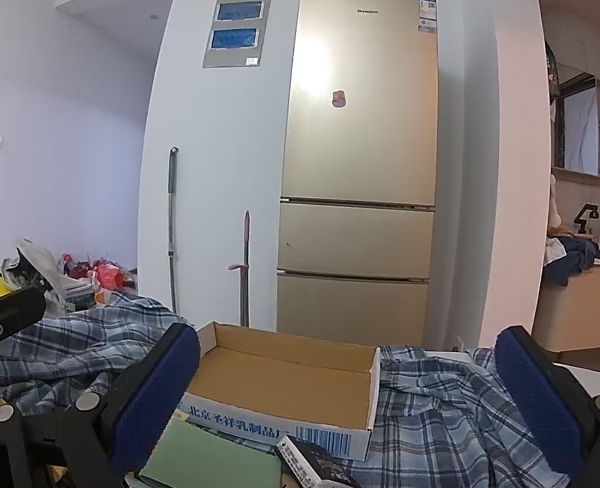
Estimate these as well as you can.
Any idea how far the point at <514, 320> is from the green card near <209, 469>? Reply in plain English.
The direct distance between the point at <514, 320> and the green card near <209, 469> works out to 133.8 centimetres.
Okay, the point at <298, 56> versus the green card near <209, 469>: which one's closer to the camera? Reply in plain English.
Between the point at <298, 56> and the green card near <209, 469>, the one closer to the camera is the green card near <209, 469>.
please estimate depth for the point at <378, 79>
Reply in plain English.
The point at <378, 79> sits 109.8 centimetres from the camera.
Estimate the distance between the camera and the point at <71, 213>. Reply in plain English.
In this image, the depth of the point at <71, 213> is roughly 273.4 centimetres.
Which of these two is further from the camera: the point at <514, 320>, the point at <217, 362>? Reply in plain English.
Of the pair the point at <514, 320> and the point at <217, 362>, the one farther out is the point at <514, 320>.
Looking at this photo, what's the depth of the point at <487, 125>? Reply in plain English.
Along the camera's viewing axis, the point at <487, 125> is 123.9 centimetres out.
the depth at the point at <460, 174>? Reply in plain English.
In camera coordinates, the point at <460, 174> has a depth of 158.4 centimetres.
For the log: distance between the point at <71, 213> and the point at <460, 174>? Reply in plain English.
The point at <71, 213> and the point at <460, 174> are 312.7 centimetres apart.
